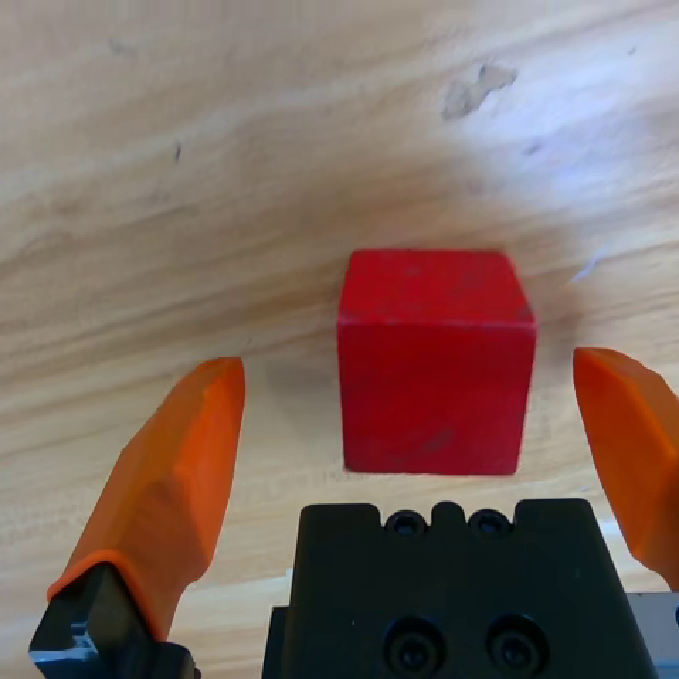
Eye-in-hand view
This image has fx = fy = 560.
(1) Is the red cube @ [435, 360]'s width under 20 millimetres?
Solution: No
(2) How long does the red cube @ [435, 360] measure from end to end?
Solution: 54 millimetres
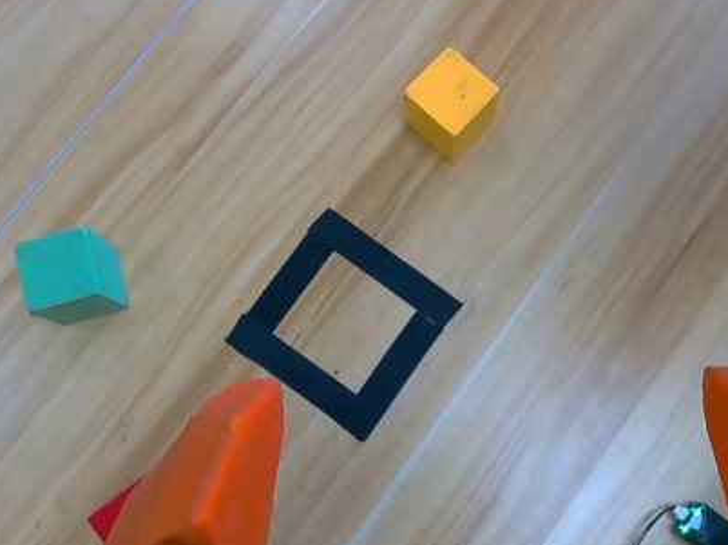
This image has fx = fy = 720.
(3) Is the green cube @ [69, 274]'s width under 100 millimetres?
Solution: Yes
